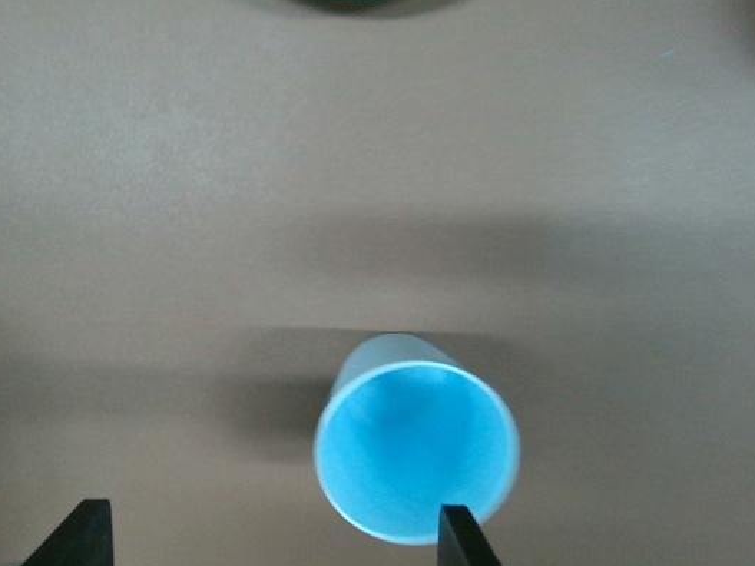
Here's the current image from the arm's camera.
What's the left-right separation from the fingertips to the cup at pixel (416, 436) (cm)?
6.4 cm to the right.
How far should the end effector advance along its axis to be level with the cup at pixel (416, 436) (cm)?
12.2 cm.
